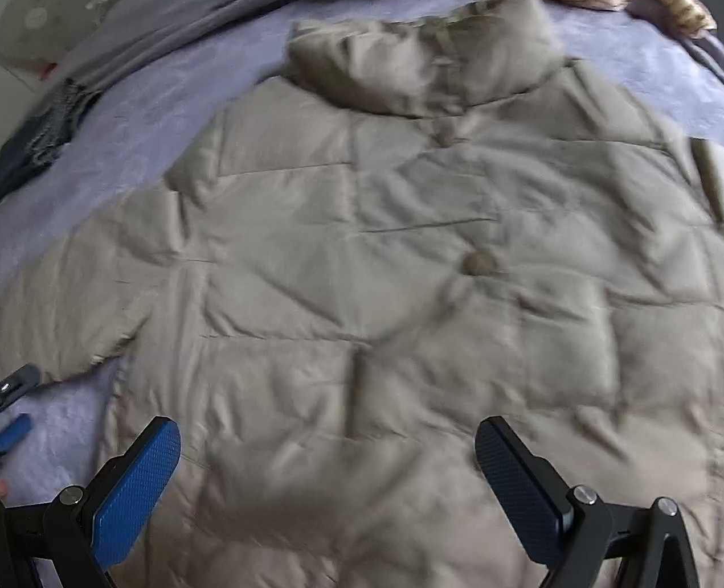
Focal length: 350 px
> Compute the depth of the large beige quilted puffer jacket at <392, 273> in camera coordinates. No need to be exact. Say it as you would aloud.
nineteen centimetres
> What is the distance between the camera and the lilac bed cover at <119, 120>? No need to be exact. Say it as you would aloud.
thirty-five centimetres
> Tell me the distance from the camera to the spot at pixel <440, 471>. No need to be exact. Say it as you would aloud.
thirteen centimetres
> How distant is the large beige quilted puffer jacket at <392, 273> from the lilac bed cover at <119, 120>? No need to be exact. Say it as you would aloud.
forty-three centimetres
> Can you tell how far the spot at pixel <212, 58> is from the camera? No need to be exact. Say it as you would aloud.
thirty-four centimetres
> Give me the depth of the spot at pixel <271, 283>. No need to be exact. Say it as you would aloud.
twenty centimetres
